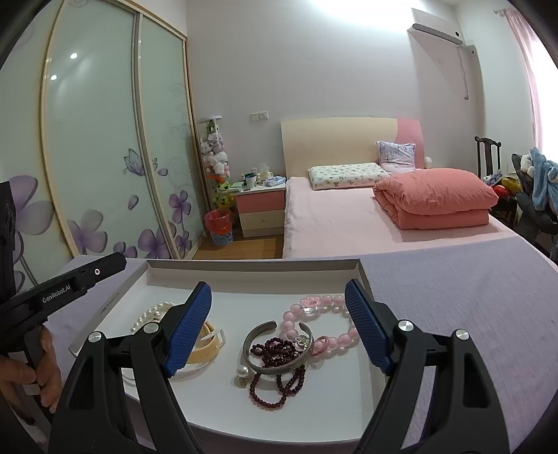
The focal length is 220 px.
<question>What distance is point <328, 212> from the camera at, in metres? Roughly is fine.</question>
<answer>Around 1.26 m.</answer>
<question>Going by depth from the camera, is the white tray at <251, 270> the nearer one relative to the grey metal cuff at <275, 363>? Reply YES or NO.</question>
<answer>NO</answer>
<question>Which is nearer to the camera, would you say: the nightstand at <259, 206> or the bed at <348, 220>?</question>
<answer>It looks like the bed is nearer.</answer>
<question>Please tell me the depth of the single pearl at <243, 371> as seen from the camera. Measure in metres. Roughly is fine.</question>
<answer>Somewhere near 0.16 m.</answer>
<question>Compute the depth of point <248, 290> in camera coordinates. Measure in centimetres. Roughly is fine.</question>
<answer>Close to 27 cm.</answer>
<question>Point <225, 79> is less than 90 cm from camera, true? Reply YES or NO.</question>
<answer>NO</answer>
